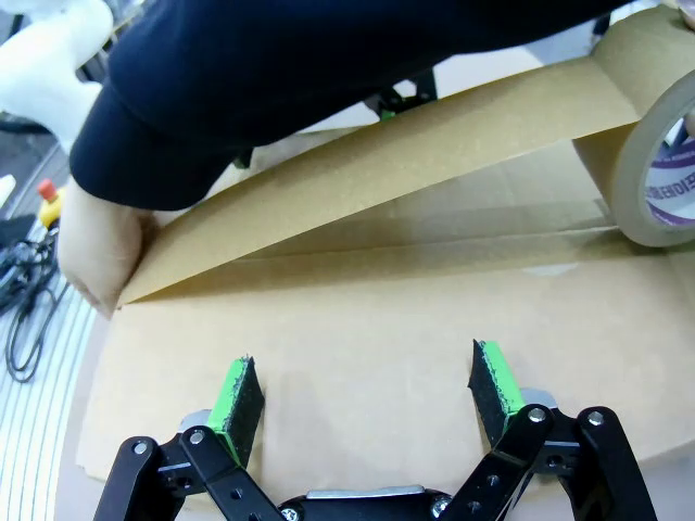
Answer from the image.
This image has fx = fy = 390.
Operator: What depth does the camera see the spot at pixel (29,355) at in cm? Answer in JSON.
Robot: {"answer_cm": 47}
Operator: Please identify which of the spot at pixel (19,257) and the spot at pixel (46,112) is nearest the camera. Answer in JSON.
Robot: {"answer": "spot at pixel (46,112)"}
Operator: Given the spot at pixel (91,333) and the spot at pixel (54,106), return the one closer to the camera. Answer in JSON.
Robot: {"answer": "spot at pixel (91,333)"}
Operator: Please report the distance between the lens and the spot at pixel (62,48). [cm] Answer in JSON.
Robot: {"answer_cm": 37}
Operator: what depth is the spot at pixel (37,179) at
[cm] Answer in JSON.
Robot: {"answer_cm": 229}
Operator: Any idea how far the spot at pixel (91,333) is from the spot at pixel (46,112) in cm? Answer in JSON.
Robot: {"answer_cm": 34}
